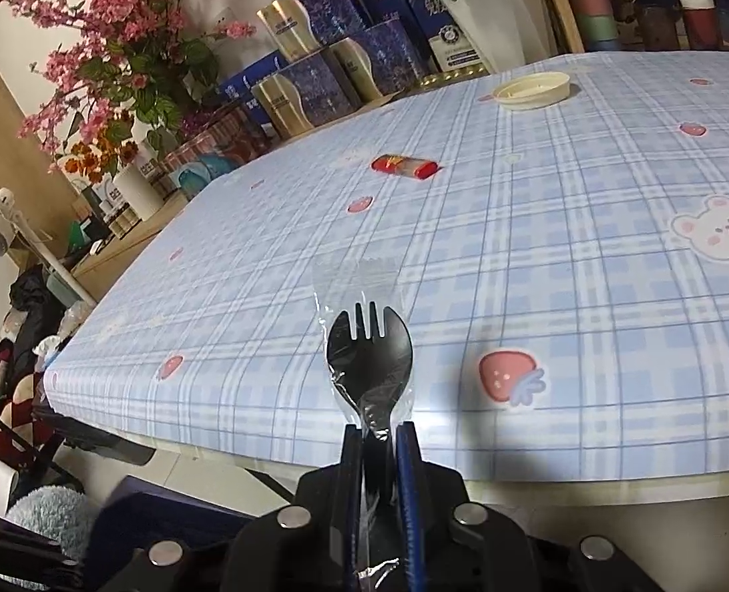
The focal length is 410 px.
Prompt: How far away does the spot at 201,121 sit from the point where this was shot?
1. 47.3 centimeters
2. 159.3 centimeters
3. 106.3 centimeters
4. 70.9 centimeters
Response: 3

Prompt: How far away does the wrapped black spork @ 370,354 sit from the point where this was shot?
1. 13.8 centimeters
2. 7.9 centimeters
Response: 1

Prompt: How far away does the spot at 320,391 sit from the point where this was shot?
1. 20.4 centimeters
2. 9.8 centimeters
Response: 1

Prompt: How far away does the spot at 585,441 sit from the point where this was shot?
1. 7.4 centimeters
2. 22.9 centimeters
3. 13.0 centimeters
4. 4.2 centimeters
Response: 3

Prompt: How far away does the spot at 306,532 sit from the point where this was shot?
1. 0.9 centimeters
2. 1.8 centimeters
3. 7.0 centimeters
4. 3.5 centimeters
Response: 3

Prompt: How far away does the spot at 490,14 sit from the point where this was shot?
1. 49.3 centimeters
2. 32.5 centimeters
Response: 1

